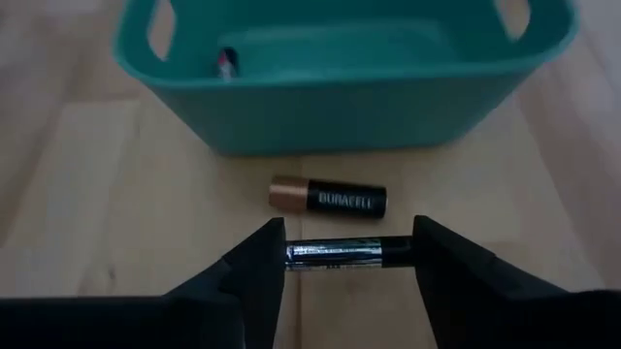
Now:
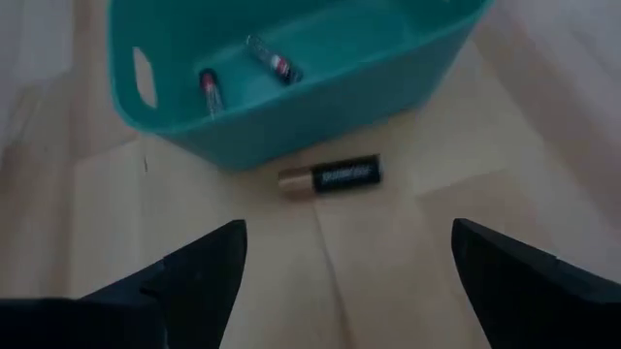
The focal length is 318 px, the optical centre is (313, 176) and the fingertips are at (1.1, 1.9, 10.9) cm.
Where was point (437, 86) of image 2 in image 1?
[469, 131]
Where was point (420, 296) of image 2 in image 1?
out of view
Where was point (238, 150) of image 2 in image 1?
[234, 134]
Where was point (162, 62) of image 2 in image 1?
[188, 22]
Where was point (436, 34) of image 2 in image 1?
[492, 66]
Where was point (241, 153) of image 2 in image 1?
[237, 139]
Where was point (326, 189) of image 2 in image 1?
[320, 208]
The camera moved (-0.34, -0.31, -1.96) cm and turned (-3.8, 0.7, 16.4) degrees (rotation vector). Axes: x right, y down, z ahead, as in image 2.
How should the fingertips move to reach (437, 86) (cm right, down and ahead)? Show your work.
Same point in image 1: (469, 131)
Lens distortion: small
With the camera's turn undone = (469, 131) rotated by (3.8, -0.7, -16.4) degrees = (445, 67)
Shift in y = 67 - 86 = -19 px
Pixels from centre = 67 - 176 = -109 px
Depth = (focal length · move down - pixels from centre · move ahead) / shift = (318 · (-0.31) - (-109) · (-1.96)) / (-19) = (-98.58 - 213.64) / (-19) = -312.22 / (-19) = 16.4 cm
Right of the camera = (x - centre x) · depth / focal length = (437 - 313) · 16.4 / 318 = 6.4 cm
Down from the camera = (y - centre y) · depth / focal length = (86 - 176) · 16.4 / 318 = -4.6 cm
Offset = (right, down, depth) - fingertips = (6.4, -4.6, 16.4) - (1.1, 1.9, 10.9) = (5.3, -6.5, 5.5) cm
If I closed now, would that point be between the fingertips? no
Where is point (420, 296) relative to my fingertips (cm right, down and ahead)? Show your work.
Same point in image 1: out of view, so can't triangulate
Depth by eye ≈ 13.4 cm
Right of the camera = (x - centre x) · depth / focal length = (420 - 313) · 13.4 / 318 = 4.5 cm
Down from the camera = (y - centre y) · depth / focal length = (296 - 176) · 13.4 / 318 = 5.1 cm
Offset = (right, down, depth) - fingertips = (4.5, 5.1, 13.4) - (1.1, 1.9, 10.9) = (3.4, 3.2, 2.5) cm
If I closed now, would that point be between the fingertips? no
